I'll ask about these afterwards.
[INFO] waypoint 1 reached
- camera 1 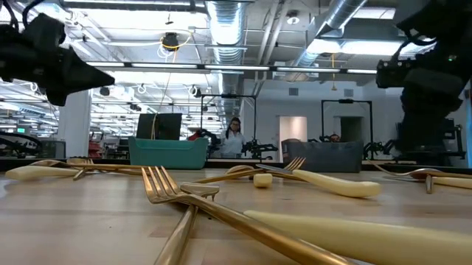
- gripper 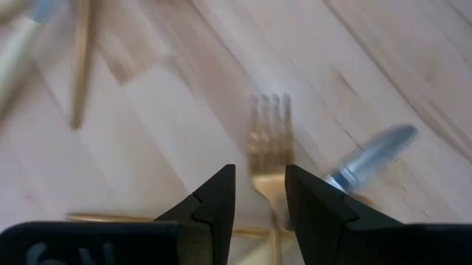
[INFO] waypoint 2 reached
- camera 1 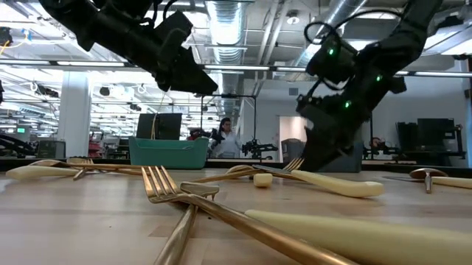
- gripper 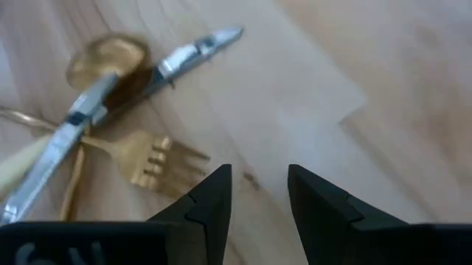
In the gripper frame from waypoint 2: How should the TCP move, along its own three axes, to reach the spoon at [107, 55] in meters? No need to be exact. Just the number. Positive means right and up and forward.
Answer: (-0.10, +0.05, +0.07)
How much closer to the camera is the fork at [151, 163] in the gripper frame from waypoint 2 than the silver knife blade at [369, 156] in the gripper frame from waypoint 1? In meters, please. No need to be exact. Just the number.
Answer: 0.03
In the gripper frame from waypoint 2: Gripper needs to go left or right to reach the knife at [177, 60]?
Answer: left
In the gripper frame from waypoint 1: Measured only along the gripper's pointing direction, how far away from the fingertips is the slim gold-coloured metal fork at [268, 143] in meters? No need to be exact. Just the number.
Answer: 0.05
